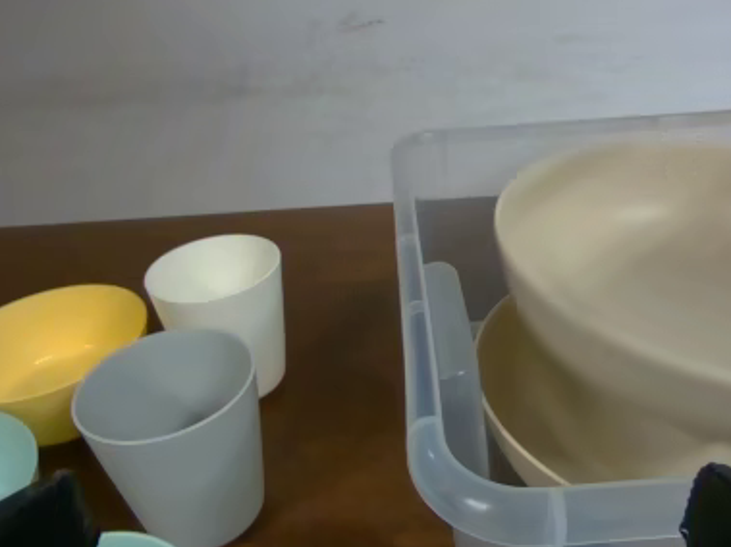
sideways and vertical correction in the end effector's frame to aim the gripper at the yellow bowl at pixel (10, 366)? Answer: Left 0.246 m / down 0.152 m.
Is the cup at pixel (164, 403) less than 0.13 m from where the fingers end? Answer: No.
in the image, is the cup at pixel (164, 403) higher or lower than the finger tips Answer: Higher.
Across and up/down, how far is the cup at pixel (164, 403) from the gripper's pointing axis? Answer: Left 0.110 m / down 0.112 m.
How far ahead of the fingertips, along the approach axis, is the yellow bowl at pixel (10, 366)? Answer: Around 0.261 m.
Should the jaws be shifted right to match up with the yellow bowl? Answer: No.
